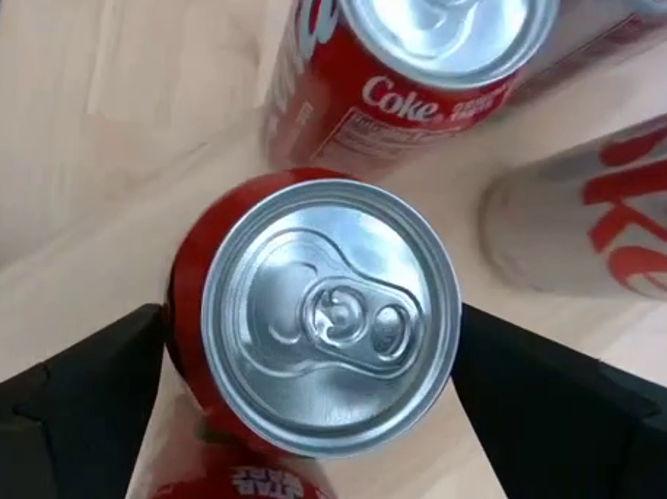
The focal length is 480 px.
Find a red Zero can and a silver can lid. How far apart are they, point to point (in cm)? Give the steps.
Red Zero can: pixel (409, 45), depth ≈ 10.6 cm
Silver can lid: pixel (332, 310), depth ≈ 9.3 cm
Gap in the image plane ≈ 6.1 cm
Depth gap = 10.6 − 9.3 = 1.3 cm
Distance = √(gap in the image plane² + depth gap²) = √(6.1² + 1.3²) = 6.2 cm
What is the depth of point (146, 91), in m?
0.26
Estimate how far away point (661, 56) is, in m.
0.25
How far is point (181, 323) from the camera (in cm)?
9.5
